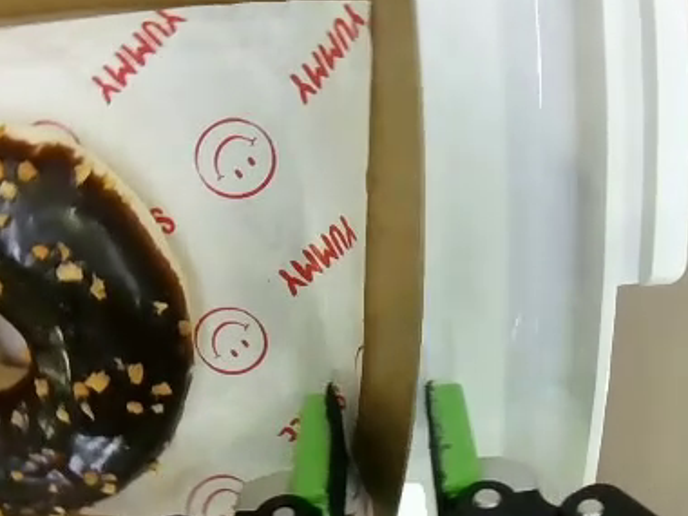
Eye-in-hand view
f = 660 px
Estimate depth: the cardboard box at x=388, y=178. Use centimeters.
approx. 13.2 centimeters
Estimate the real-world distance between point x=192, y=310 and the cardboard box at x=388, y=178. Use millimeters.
approx. 51 millimeters
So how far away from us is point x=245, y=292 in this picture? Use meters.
approx. 0.142 meters
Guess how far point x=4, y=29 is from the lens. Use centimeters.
approx. 12.7 centimeters
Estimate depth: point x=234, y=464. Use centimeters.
approx. 14.9 centimeters
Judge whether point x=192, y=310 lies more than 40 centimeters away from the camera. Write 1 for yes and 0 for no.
0
